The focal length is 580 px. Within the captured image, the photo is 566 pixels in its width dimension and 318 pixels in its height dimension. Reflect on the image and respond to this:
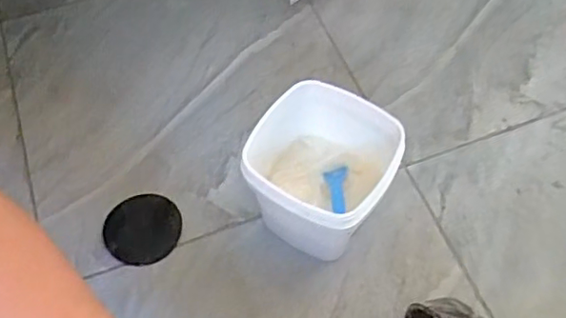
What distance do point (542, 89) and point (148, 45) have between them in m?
0.379

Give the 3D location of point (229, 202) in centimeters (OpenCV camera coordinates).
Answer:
(-4.4, 3.6, 47.8)

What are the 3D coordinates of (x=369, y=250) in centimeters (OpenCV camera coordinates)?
(6.8, 7.2, 45.6)

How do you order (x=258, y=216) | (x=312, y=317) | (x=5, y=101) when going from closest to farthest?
(x=312, y=317)
(x=258, y=216)
(x=5, y=101)

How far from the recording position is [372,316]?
0.428m

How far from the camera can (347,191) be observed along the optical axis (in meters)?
0.435

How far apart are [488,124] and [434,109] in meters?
0.048

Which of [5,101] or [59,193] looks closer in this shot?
[59,193]

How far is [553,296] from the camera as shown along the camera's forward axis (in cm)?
43.6

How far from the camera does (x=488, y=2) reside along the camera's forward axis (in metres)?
0.593

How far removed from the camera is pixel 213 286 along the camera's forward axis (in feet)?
1.469

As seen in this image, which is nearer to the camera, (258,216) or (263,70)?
(258,216)

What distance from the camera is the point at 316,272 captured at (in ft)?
1.466

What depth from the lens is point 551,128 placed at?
51.3 centimetres

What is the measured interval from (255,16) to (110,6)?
153 millimetres

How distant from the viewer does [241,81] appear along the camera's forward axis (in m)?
0.542

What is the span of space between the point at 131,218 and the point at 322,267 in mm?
160

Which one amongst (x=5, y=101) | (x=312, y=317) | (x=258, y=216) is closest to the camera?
(x=312, y=317)

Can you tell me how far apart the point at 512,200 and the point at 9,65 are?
47.6 cm

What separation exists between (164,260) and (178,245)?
0.053ft

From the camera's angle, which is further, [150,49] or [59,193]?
[150,49]

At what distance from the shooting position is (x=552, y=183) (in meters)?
0.482

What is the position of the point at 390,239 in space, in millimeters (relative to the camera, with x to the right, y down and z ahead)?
(85, 64, 461)
